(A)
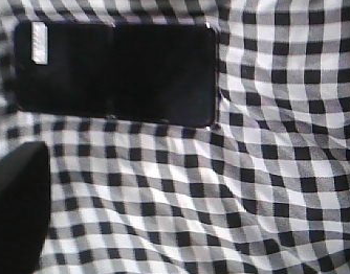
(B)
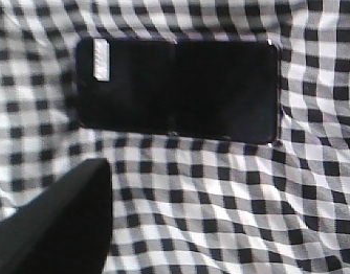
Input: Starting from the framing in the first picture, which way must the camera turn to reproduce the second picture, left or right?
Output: left
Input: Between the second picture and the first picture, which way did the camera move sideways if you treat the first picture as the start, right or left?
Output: left
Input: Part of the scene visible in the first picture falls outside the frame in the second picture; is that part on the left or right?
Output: right
